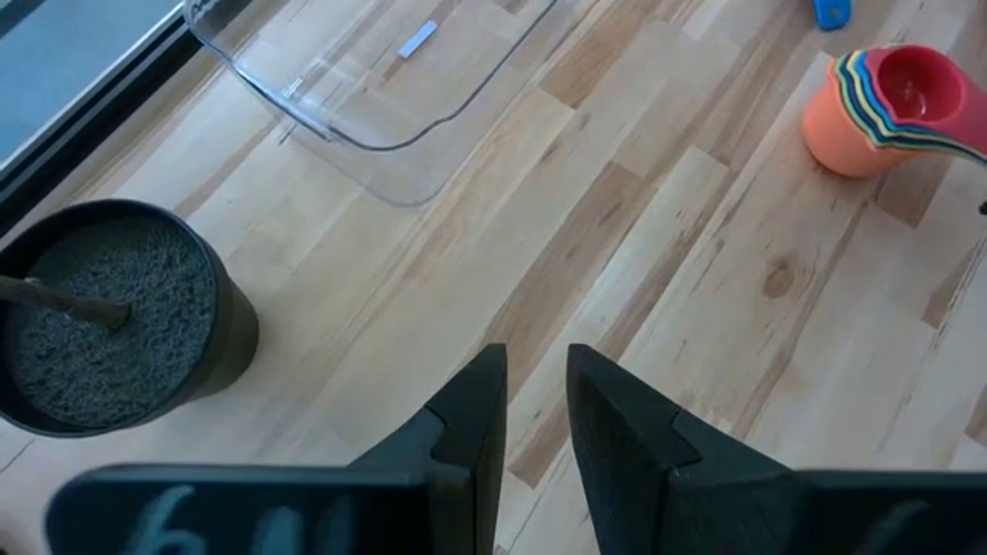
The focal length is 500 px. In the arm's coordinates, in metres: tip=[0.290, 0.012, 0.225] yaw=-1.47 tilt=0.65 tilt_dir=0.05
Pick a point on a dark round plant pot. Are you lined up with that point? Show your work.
Dark round plant pot: pixel (232, 336)
Going straight down, the gripper lands at: (501, 414)
Offset right in the picture ≈ -0.159 m
Offset up in the picture ≈ 0.041 m
Picture right, in the arm's axes = (cos(yaw), sin(yaw)) = (cos(-1.47), sin(-1.47)) = (0.101, -0.995)
Picture up, in the arm's axes = (-sin(yaw), cos(yaw)) = (0.995, 0.101)
Move = offset right × picture right + offset up × picture up = -0.159 × (0.101, -0.995) + 0.041 × (0.995, 0.101) = (0.025, 0.162) m
New position = tip + move = (0.290, 0.012) + (0.025, 0.162) = (0.315, 0.174) m
Distance to move = √(0.025² + 0.162²) = 0.164 m
Lined up (within 0.02 m)? 0.164 ≥ 0.02, so no
